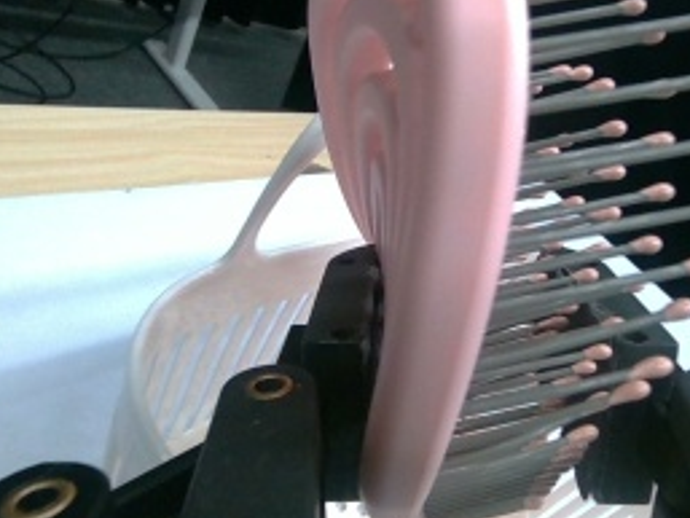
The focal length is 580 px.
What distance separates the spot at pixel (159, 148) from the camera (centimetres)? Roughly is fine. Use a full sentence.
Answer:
The distance from the camera to the spot at pixel (159, 148) is 36 cm.
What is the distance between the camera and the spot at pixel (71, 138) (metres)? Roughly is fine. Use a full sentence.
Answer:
The spot at pixel (71, 138) appears at a camera distance of 0.34 m.
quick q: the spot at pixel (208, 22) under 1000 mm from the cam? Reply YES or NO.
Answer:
NO
